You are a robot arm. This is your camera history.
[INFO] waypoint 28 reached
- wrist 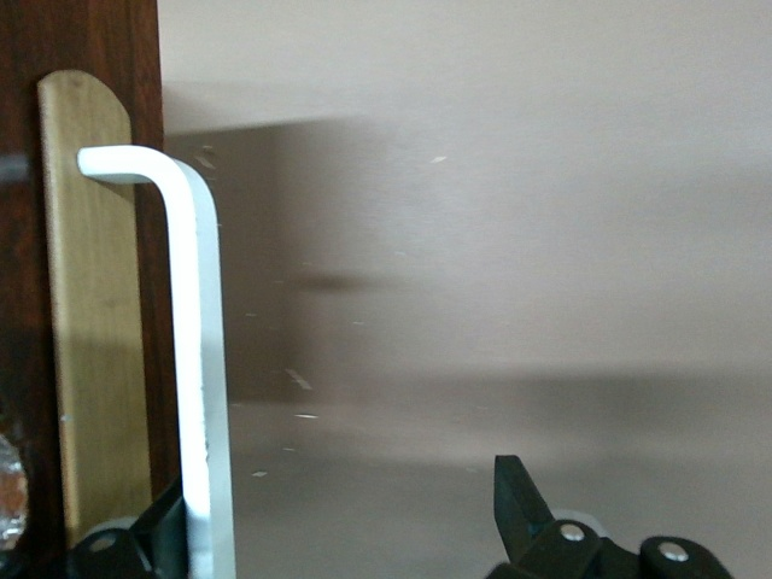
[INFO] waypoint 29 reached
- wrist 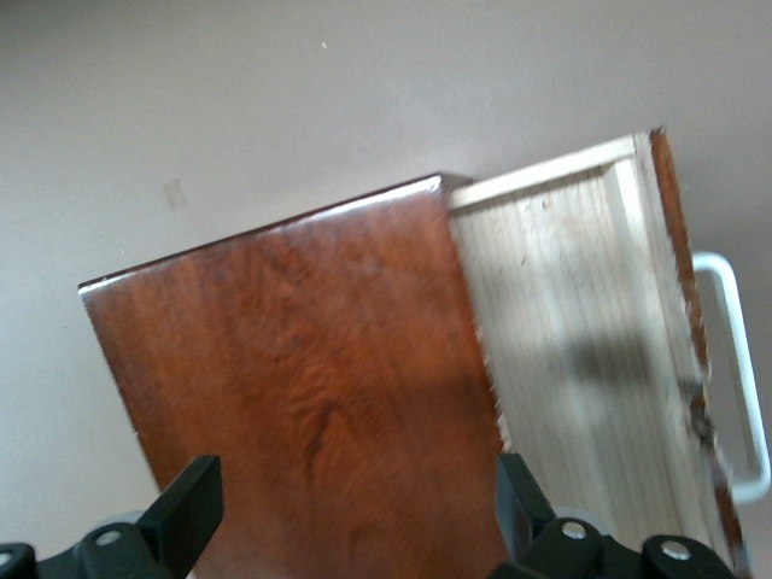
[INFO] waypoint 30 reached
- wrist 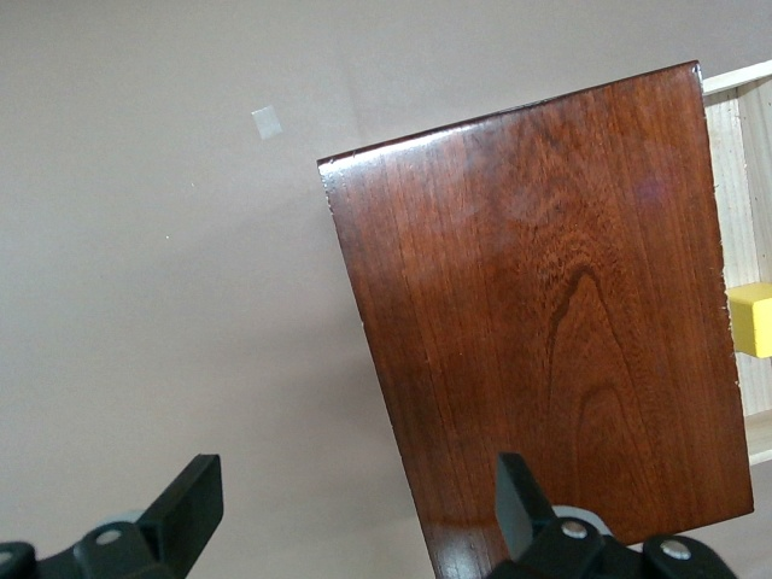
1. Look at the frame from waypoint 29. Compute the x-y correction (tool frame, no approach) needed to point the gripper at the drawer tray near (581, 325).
right: 14.5 cm; up: 2.6 cm
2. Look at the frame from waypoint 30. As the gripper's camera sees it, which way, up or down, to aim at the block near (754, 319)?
up
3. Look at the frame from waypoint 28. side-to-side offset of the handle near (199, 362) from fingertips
left: 3.6 cm
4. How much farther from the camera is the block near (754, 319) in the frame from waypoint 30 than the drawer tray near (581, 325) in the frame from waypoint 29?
5.5 cm
